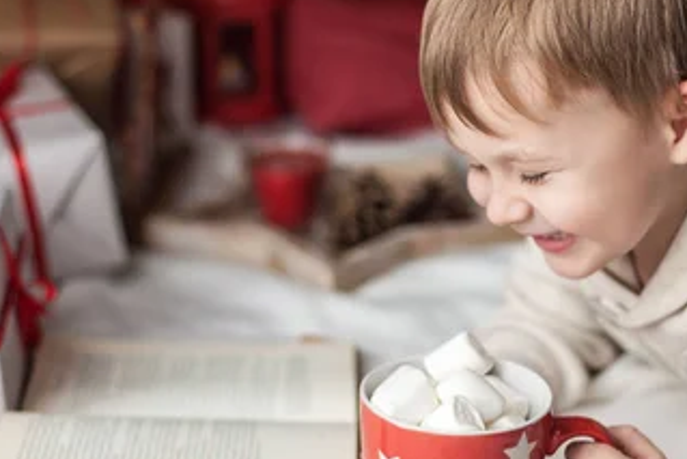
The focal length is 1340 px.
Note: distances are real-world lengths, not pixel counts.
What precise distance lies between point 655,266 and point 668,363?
11 centimetres

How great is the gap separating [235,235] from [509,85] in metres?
0.63

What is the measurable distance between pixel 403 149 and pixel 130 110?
1.12 ft

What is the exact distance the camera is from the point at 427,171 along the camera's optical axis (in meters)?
1.52

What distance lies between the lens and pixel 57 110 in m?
1.36

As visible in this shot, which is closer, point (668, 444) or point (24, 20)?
point (668, 444)

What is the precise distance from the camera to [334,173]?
1.56m

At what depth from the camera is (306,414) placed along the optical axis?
40.8 inches

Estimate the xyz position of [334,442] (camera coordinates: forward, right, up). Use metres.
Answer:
(0.95, -0.01, -0.15)

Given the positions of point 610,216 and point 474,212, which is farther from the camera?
point 474,212

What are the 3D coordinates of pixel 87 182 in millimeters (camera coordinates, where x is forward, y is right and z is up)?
(1311, -248, 46)

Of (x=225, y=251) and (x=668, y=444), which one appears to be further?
(x=225, y=251)

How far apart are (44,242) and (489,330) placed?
48 centimetres

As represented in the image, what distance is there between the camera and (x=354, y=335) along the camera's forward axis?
49.3 inches

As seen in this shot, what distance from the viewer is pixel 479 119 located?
0.83 metres

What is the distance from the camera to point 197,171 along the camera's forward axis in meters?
1.64

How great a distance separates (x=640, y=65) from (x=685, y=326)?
214 millimetres

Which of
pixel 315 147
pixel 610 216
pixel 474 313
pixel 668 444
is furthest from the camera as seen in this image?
pixel 315 147

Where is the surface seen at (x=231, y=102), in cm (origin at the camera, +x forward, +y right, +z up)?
(180, -15, 17)

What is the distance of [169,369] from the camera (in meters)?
1.11

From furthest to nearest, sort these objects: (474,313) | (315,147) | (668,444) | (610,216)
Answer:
(315,147) → (474,313) → (668,444) → (610,216)

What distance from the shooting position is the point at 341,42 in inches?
68.4

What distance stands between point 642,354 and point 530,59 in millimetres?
368
